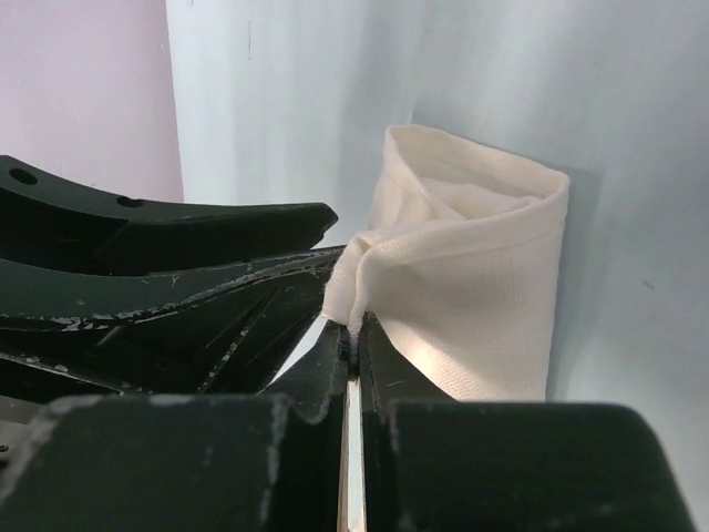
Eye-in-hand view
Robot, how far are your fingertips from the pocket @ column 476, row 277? 43 millimeters
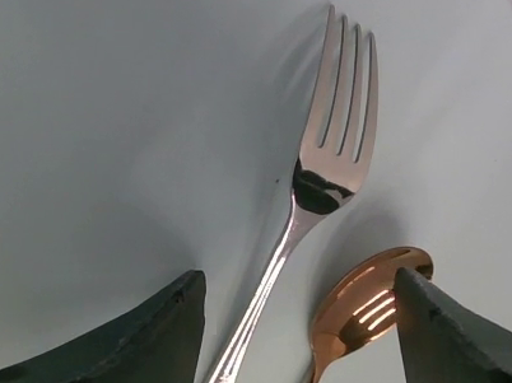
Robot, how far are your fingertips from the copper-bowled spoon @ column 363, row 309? 33 millimeters
